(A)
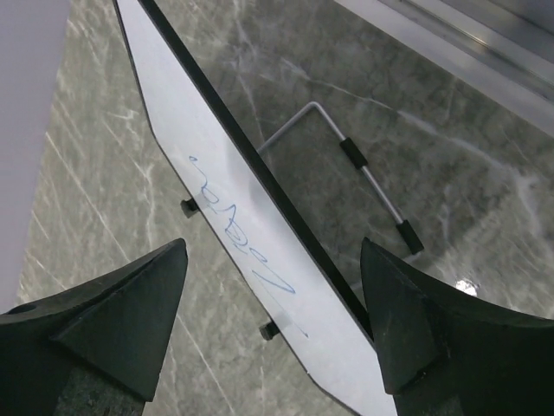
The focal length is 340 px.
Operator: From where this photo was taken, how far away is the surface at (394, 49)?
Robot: Approx. 24.9 centimetres
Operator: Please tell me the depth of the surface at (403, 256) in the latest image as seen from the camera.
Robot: Approx. 28.0 centimetres
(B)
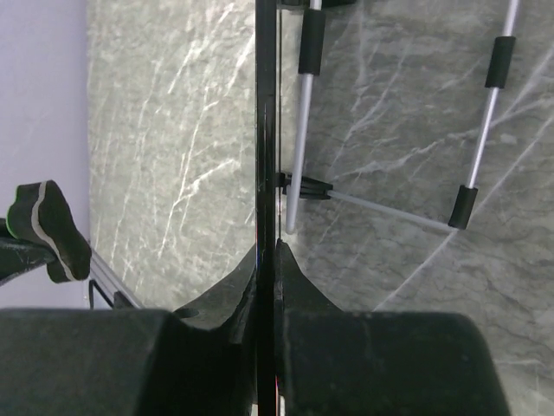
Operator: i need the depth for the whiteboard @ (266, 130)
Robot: Approx. 9.6 centimetres
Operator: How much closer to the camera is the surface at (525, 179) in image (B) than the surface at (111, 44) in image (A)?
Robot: 18.8 centimetres
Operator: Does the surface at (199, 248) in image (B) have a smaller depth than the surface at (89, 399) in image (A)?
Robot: No
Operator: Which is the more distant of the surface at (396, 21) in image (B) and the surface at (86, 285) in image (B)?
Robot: The surface at (86, 285) in image (B)
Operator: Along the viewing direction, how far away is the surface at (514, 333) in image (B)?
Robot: Approx. 20.9 centimetres
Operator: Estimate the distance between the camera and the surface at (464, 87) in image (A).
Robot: Approx. 23.3 centimetres
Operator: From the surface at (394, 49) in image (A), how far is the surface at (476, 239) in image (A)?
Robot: Approx. 15.3 centimetres
